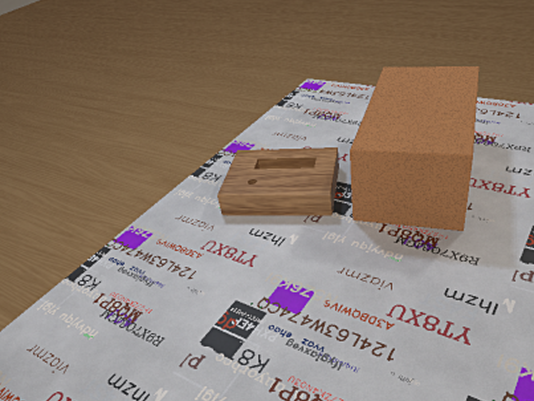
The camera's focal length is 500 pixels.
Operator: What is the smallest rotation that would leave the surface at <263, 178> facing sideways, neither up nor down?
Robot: Roughly 89 degrees
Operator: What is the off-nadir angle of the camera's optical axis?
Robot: Roughly 55 degrees
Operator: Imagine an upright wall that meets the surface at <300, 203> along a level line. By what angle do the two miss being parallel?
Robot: Roughly 0 degrees
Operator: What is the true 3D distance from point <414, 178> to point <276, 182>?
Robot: Roughly 5 inches
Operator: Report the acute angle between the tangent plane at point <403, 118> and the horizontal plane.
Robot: Roughly 0 degrees
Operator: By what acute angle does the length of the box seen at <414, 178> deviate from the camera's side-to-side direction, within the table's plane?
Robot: Roughly 71 degrees
